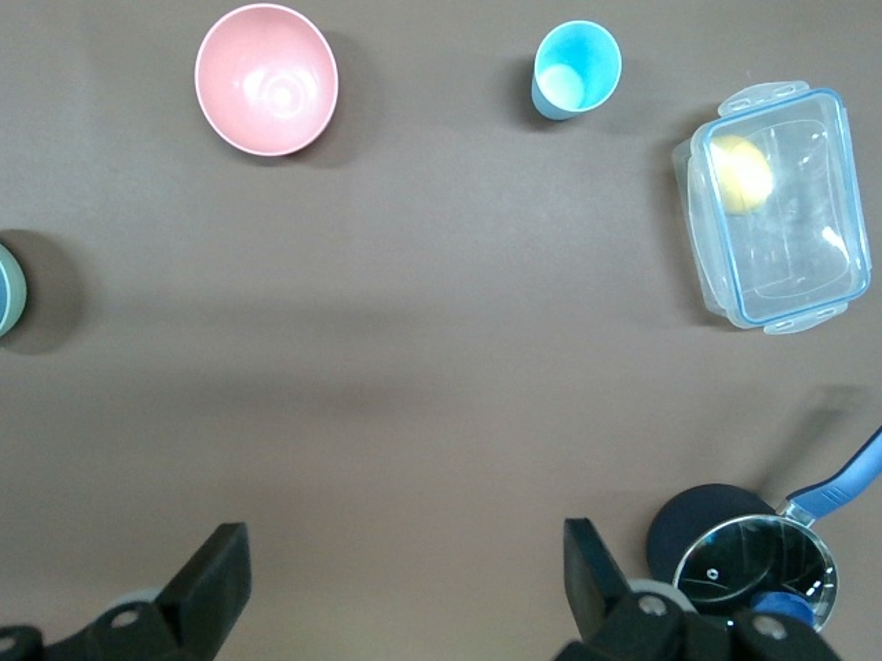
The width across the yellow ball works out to 2.0 inches.
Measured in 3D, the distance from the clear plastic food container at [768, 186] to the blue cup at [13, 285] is 30.3 inches.
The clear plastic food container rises 2.2 inches from the table.
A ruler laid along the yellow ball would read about 3.0 inches.
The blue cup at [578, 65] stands 1.9 inches high.
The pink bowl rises 1.6 inches from the table.
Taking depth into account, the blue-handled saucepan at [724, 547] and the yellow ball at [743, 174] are 14.9 inches apart.
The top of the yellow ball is 1.5 inches above the table.
